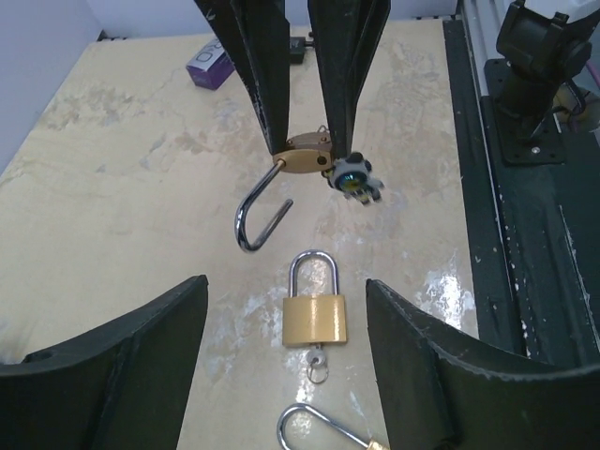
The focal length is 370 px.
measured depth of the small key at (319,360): 14in.
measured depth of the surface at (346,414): 14in.
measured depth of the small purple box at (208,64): 23in.
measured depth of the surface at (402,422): 4in.
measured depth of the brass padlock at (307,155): 7in.
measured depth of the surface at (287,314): 15in.
